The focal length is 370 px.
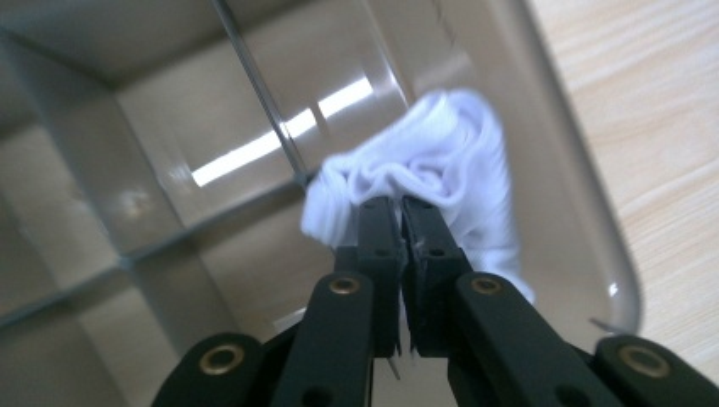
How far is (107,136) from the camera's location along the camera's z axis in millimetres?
134

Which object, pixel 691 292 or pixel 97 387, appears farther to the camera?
pixel 691 292

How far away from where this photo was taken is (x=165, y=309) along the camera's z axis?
117 mm

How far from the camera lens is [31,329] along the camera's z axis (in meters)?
0.139

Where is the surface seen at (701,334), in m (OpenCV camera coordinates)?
(0.174, 0.067, 0.186)

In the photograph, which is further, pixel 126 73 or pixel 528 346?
pixel 126 73

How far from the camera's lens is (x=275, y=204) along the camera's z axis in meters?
0.161

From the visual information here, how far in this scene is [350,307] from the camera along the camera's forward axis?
0.064 metres

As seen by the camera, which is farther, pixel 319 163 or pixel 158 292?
pixel 319 163

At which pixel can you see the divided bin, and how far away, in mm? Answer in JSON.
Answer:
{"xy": [128, 211], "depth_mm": 125}

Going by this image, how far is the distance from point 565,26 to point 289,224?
157 millimetres

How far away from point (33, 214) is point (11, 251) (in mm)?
16

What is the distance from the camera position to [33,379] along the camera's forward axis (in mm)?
130

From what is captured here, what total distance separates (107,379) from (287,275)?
0.089 metres

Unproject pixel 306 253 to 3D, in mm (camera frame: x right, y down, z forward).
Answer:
(-24, 22, 164)

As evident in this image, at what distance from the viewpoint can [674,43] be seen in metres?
0.174

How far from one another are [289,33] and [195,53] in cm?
4.0

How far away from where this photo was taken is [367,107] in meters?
0.164
